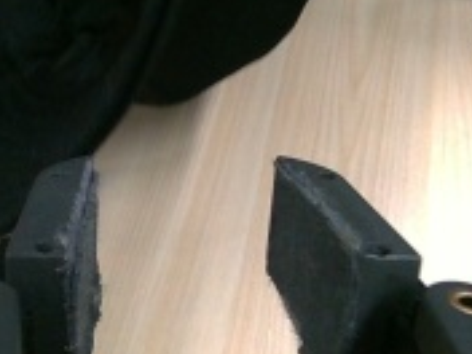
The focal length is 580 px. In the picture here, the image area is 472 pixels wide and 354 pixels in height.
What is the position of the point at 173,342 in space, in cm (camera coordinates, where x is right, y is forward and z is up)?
(-2.6, 23.1, -6.6)

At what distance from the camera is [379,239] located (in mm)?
83

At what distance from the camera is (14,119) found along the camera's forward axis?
0.283 meters

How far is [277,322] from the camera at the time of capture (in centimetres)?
24.2

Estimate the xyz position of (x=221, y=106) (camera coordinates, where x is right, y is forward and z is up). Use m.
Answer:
(-0.009, 0.311, 0.038)

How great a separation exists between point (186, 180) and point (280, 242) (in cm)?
16.9

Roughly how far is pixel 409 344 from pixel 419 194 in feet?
0.722

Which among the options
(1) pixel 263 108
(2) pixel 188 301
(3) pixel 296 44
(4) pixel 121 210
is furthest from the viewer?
(3) pixel 296 44

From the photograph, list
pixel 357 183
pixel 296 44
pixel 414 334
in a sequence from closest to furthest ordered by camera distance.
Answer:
pixel 414 334 < pixel 357 183 < pixel 296 44

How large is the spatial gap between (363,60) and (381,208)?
10.0 centimetres

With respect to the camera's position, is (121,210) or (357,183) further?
(357,183)

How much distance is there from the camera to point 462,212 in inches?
11.31

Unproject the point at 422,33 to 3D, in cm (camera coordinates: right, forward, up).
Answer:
(10.7, 36.3, 8.4)

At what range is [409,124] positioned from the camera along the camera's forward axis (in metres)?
0.318

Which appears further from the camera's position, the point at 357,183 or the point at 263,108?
the point at 263,108

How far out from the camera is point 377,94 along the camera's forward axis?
32.8 centimetres

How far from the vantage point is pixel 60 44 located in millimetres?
315

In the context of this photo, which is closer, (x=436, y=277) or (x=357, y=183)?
(x=436, y=277)

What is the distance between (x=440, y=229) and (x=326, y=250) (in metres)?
0.207

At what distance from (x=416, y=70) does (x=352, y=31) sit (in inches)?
1.76

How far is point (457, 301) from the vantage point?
76 millimetres

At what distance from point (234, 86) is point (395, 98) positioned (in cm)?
8.5

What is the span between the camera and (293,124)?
309 millimetres
